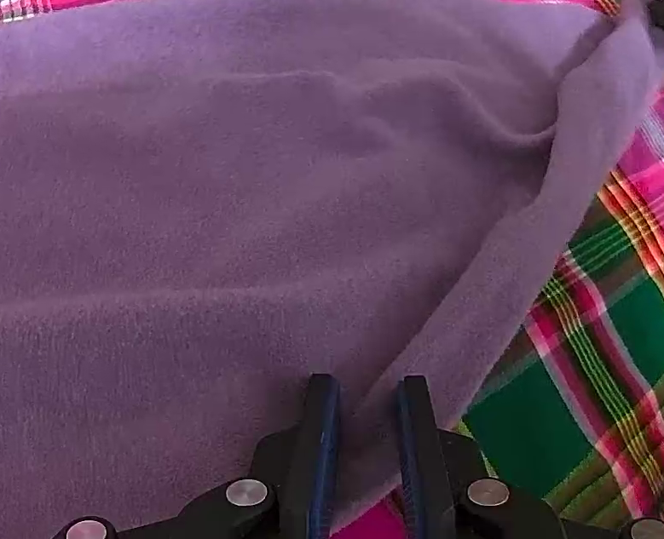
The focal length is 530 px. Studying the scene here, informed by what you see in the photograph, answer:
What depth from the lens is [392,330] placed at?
0.14 meters

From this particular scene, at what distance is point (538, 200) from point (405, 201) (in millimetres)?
46

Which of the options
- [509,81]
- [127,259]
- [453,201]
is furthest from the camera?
[509,81]

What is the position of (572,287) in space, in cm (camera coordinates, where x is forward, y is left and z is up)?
(17.1, -8.4, -0.7)

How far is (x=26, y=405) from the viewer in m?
0.11

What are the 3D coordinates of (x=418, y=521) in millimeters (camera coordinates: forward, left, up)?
(75, -13, -40)

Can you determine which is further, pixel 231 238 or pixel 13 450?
pixel 231 238

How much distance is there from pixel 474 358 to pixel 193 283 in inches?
2.98

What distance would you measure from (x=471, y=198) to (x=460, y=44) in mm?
73

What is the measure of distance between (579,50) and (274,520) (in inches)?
9.34

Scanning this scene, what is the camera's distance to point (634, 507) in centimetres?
14.2

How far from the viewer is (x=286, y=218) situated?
14.4 centimetres

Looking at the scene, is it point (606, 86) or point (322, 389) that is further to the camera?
point (606, 86)

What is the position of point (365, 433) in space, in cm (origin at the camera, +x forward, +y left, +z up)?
(12.3, -0.8, -4.0)

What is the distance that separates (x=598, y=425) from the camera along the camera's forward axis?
152 millimetres

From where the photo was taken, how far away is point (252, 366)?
0.13 meters

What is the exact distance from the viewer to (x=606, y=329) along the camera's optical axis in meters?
0.17

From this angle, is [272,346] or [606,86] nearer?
[272,346]

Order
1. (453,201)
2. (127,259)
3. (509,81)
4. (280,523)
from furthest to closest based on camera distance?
(509,81)
(453,201)
(127,259)
(280,523)

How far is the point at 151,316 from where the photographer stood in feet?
0.40

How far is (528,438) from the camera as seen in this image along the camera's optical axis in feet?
0.47

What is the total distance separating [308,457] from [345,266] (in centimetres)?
6.3
